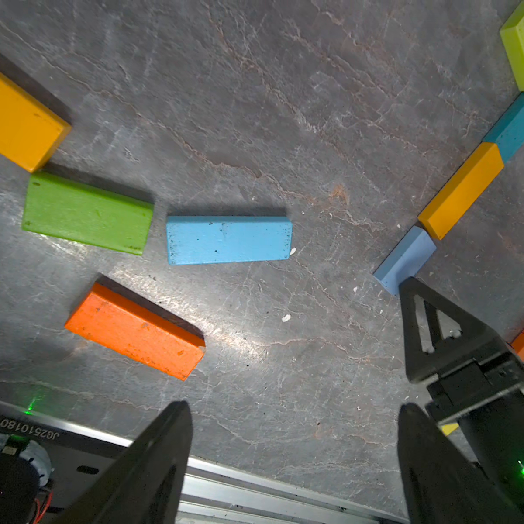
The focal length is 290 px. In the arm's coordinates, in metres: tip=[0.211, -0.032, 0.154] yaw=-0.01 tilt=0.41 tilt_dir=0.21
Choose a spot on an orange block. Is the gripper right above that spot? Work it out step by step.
Orange block: at (134, 336)
Going straight down, the gripper lands at: (219, 263)
Error right in the image ≈ -0.062 m
Error up in the image ≈ -0.041 m
Image right, in the arm's axes = (cos(yaw), sin(yaw)) = (cos(-0.01), sin(-0.01)) = (1.000, -0.010)
Image up, in the arm's axes = (-sin(yaw), cos(yaw)) = (0.010, 1.000)
Move = error right × image right + error up × image up = -0.062 × (1.000, -0.010) + (-0.041) × (0.010, 1.000) = (-0.062, -0.040) m
Goal = tip + move = (0.211, -0.032) + (-0.062, -0.040) = (0.149, -0.072) m
Distance to move = √((-0.062)² + (-0.040)²) = 0.074 m
Lined up (within 0.02 m)? 0.074 ≥ 0.02, so no
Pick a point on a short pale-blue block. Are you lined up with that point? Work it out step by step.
Short pale-blue block: at (404, 258)
Going straight down, the gripper lands at: (219, 263)
Error right in the image ≈ 0.167 m
Error up in the image ≈ -0.023 m
Image right, in the arm's axes = (cos(yaw), sin(yaw)) = (cos(-0.01), sin(-0.01)) = (1.000, -0.010)
Image up, in the arm's axes = (-sin(yaw), cos(yaw)) = (0.010, 1.000)
Move = error right × image right + error up × image up = 0.167 × (1.000, -0.010) + (-0.023) × (0.010, 1.000) = (0.167, -0.025) m
Goal = tip + move = (0.211, -0.032) + (0.167, -0.025) = (0.378, -0.057) m
Distance to move = √(0.167² + (-0.025)²) = 0.169 m
Lined up (within 0.02 m)? 0.169 ≥ 0.02, so no
